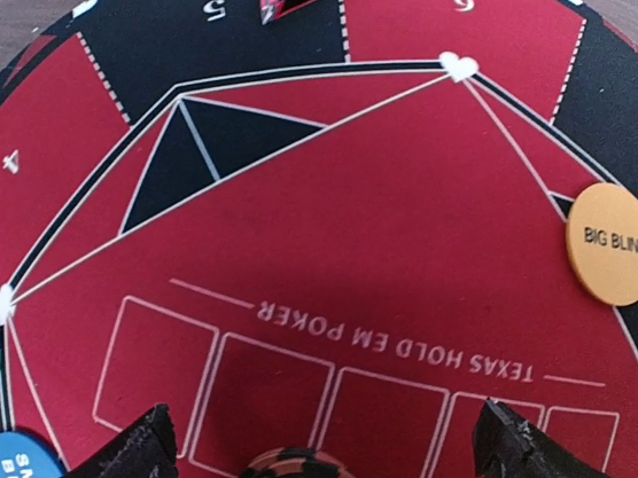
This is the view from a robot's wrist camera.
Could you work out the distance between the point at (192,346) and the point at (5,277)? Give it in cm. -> That's roughly 9 centimetres.
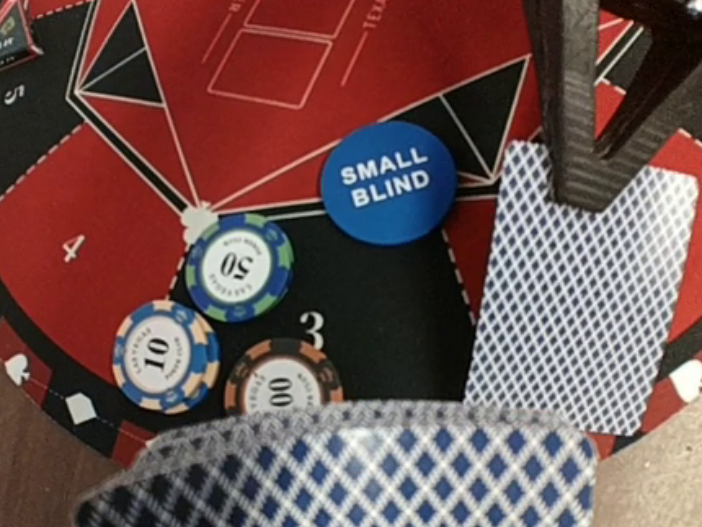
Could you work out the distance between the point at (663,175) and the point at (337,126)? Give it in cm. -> That's roughly 12 centimetres.
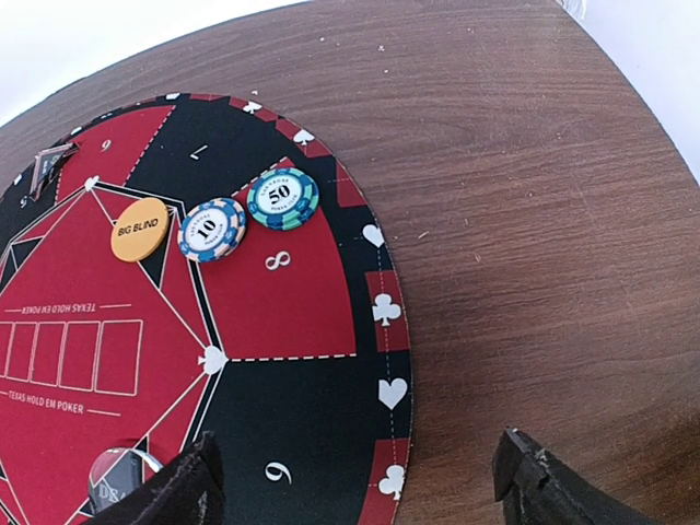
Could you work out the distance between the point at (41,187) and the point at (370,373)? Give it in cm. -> That's roughly 35 centimetres.
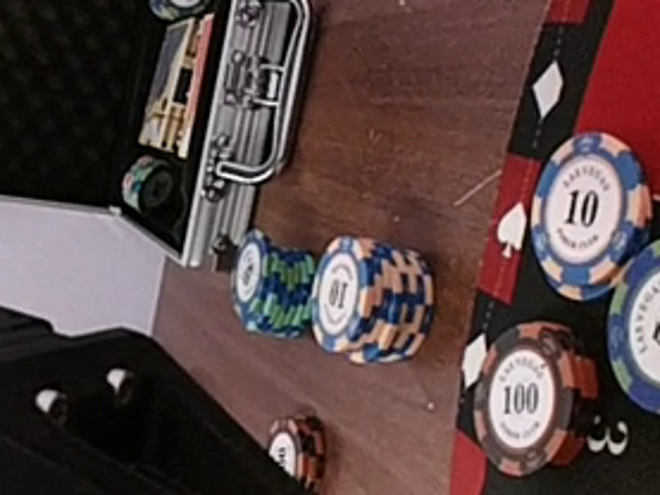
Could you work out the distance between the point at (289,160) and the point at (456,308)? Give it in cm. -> That's roughly 17 centimetres.
